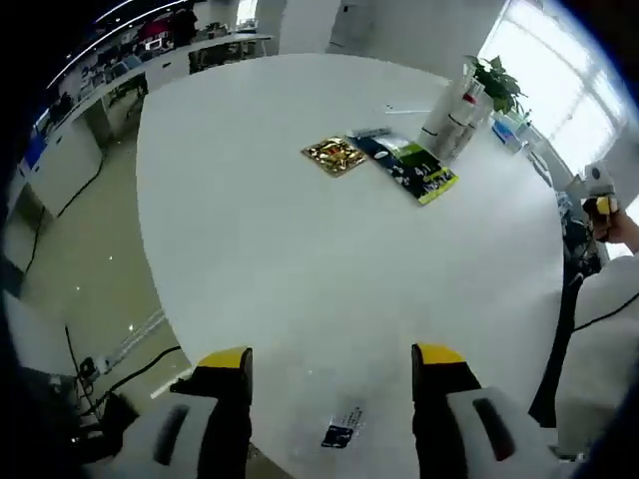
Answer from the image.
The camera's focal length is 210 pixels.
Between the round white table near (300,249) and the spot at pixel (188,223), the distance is 4.7 in.
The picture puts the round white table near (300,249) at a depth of 7.3 in.
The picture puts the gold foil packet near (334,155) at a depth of 10.0 in.
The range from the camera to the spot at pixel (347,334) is 6.3 in.
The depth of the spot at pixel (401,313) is 6.9 in.
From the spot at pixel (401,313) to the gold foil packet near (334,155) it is 8.1 in.
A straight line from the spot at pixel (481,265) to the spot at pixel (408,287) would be 5.0 in long.
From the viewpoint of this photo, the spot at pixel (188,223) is 7.0 in away.
